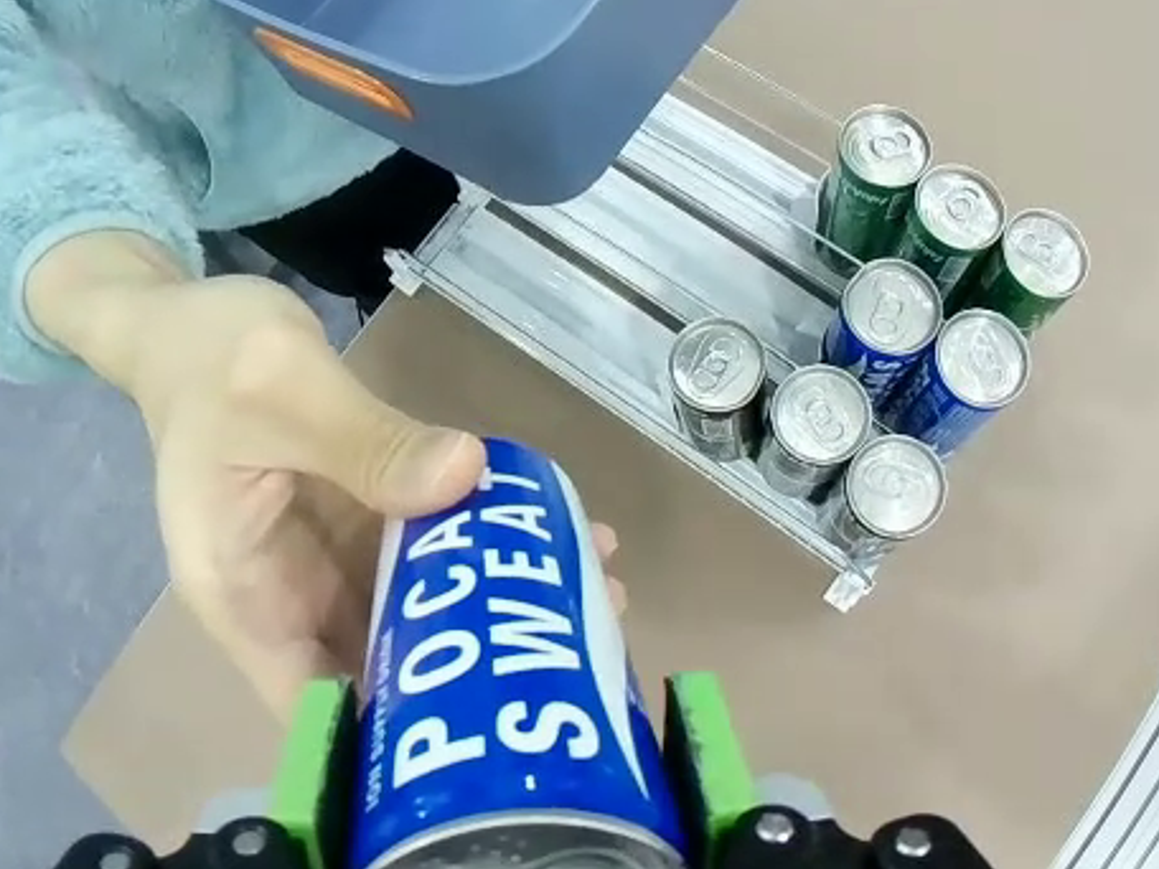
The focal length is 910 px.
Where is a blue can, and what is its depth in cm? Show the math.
Pixel: (491, 644)
Endpoints: (355, 781), (637, 696)
Apparent size = √((637 - 355)² + (781 - 696)²) = 295 px
True size ≈ 4.4 cm
Distance from the camera = focal length × true size / apparent size = 910 × 4.4 / 295 = 13.6 cm
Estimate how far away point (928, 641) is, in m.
0.521
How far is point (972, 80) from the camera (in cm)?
59.5
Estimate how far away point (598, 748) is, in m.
0.116
